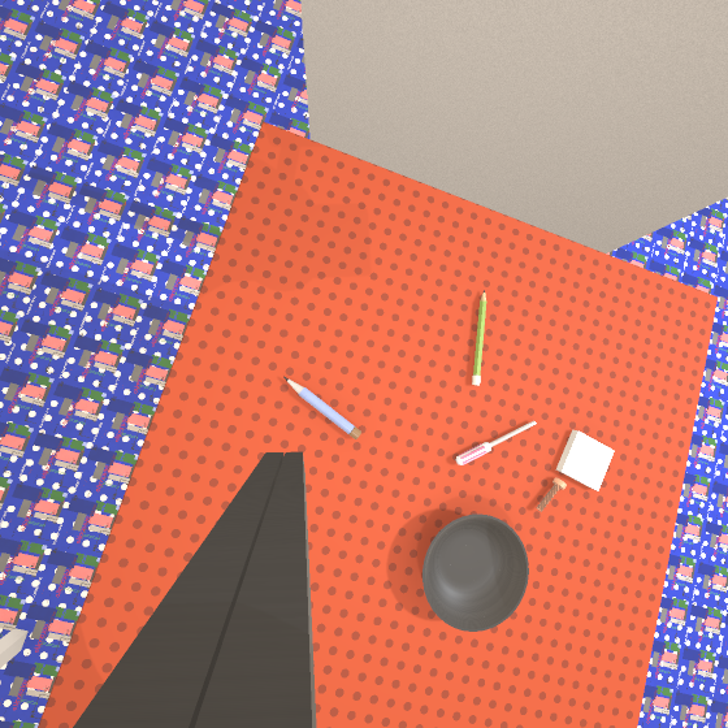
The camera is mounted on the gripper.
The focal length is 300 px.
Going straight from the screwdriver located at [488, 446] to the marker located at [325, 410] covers nine inches.
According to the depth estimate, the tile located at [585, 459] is sixteen inches from the camera.
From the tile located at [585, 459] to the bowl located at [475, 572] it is eight inches.
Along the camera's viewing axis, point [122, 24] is fifty-two inches out.
